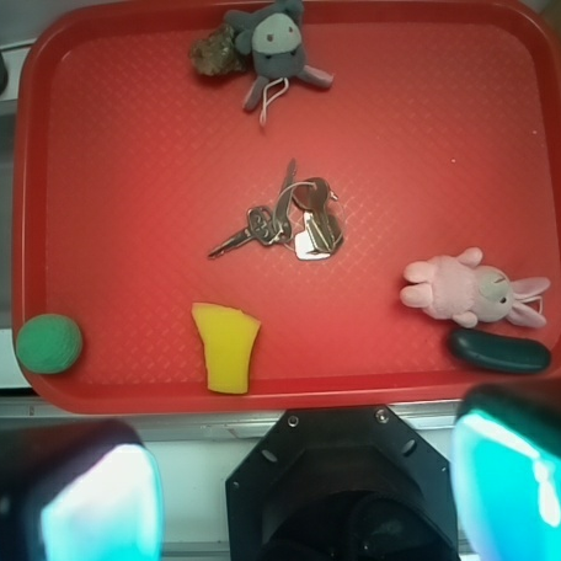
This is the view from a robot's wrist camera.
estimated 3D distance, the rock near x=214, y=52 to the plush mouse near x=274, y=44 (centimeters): 4.4
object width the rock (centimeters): 3.2
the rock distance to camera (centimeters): 27.1
